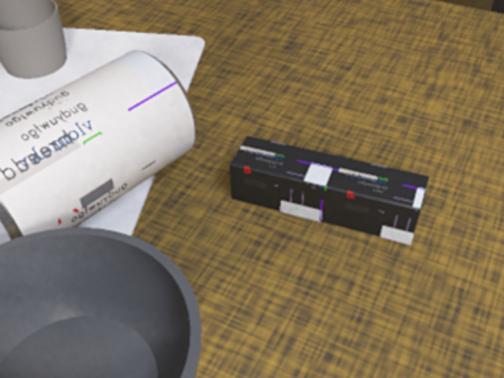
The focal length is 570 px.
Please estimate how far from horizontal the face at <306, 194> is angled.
Roughly 90 deg.
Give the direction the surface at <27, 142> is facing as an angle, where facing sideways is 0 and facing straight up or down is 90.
Roughly 69 deg.
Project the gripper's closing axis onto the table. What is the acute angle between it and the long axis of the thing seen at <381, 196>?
Roughly 21 deg.
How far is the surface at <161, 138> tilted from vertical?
Roughly 11 deg.
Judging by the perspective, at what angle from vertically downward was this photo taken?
Roughly 46 deg.
